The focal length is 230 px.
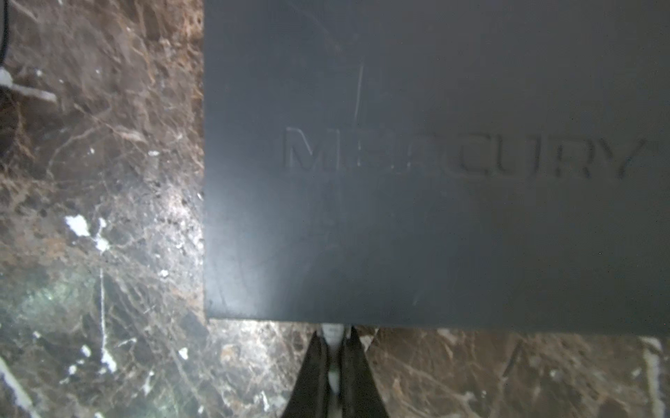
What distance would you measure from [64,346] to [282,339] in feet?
0.32

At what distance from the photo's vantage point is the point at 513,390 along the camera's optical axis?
0.324 ft

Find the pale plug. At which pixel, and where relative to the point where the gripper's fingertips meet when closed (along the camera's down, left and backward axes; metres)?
[332, 331], offset (-0.012, 0.000, 0.016)

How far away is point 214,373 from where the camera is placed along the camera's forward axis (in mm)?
102

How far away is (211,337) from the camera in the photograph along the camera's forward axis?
0.10 m

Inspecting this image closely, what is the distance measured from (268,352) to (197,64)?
0.378 feet

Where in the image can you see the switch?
(434, 181)

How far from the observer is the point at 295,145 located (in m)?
0.08

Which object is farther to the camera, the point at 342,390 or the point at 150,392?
the point at 150,392

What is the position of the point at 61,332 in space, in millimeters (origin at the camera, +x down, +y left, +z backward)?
(51, 120, -102)

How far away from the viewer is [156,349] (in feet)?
0.33

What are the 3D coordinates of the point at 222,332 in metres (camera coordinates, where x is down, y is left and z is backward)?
(0.050, 0.048, -0.100)

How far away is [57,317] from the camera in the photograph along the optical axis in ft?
0.34

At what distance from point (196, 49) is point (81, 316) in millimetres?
118

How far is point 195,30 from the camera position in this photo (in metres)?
0.09

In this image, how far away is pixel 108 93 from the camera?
0.314ft

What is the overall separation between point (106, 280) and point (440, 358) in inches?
5.72

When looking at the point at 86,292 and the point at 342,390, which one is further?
the point at 86,292
